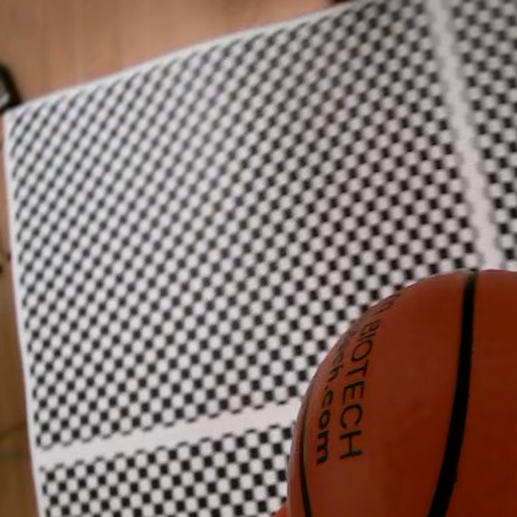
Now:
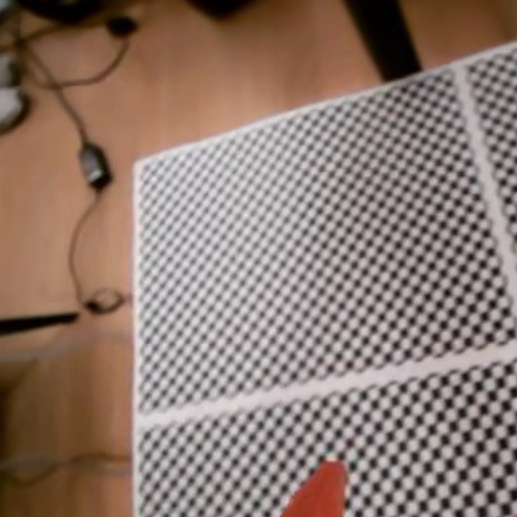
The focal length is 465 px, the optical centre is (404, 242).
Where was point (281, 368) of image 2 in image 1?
[207, 394]
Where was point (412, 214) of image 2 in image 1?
[369, 193]
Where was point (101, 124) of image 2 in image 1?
[3, 38]
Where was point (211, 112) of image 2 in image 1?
[132, 25]
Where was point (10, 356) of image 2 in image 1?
out of view
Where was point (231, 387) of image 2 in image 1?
[146, 417]
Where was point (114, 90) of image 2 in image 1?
[17, 0]
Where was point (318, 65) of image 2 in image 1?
out of view
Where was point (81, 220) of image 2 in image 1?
out of view
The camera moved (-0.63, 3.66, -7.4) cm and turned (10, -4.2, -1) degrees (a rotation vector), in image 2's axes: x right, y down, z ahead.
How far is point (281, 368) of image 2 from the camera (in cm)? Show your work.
In image 1: (207, 394)
Lens distortion: small
Without the rotation = (207, 394) rotated by (-10, 4.2, 1) degrees = (230, 481)
Disparity in y = 481 − 368 = 113 px
Pixels from centre = 481 − 242 = 239 px
Depth = (focal length × move down − pixels from centre × move ahead) / disparity = (465 × 3.66 − 239 × (-7.4)) / 113 = (1701.9 − (-1768.6)) / 113 = 3470.5 / 113 = 30.7 cm
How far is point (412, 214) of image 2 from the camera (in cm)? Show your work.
In image 1: (369, 193)
Lens distortion: small
Without the rotation = (369, 193) rotated by (-10, 4.2, 1) degrees = (403, 274)
Disparity in y = 274 − 214 = 60 px
Pixels from centre = 274 − 242 = 32 px
Depth = (focal length × move down − pixels from centre × move ahead) / disparity = (465 × 3.66 − 32 × (-7.4)) / 60 = (1701.9 − (-236.8)) / 60 = 1938.7 / 60 = 32.3 cm
